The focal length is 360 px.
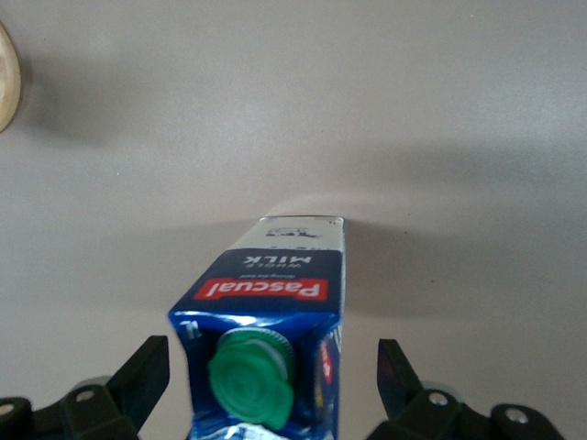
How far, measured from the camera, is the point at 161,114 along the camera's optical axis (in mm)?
314

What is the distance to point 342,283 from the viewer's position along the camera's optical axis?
0.582ft

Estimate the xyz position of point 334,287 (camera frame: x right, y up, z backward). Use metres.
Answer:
(0.017, -0.029, -0.161)

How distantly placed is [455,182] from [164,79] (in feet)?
0.87

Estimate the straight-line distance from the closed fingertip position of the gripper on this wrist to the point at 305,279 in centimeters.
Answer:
3.9

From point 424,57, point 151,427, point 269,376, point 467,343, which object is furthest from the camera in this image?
point 151,427

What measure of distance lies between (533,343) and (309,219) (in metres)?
0.23

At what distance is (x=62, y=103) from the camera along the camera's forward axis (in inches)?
12.68

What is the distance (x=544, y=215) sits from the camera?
0.974 feet

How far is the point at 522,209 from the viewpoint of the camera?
0.30 m

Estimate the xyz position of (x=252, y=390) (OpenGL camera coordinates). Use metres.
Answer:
(-0.016, -0.060, -0.128)

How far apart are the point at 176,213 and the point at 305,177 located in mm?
126

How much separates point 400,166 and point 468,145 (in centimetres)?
5.7

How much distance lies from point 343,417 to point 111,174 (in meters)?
0.33

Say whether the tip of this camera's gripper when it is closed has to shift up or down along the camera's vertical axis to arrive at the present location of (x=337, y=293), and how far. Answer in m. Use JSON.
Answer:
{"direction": "up", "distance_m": 0.032}

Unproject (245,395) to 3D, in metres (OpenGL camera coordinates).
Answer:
(-0.019, -0.062, -0.128)

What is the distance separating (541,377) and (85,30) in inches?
20.29

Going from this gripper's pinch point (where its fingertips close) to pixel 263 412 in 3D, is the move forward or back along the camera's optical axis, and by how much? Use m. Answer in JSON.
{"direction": "back", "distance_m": 0.035}

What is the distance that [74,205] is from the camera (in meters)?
0.34

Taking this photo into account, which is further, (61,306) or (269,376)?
(61,306)

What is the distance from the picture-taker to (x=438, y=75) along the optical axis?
28.2 centimetres

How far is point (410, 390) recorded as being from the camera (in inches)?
4.49

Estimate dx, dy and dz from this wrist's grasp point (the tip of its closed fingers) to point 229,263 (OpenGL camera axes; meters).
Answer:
(-0.025, 0.041, -0.023)

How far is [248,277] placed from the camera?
0.17 meters

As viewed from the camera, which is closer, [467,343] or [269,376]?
[269,376]

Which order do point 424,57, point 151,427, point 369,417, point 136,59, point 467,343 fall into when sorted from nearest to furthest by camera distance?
point 424,57 < point 136,59 < point 467,343 < point 369,417 < point 151,427

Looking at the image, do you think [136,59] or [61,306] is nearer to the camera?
[136,59]
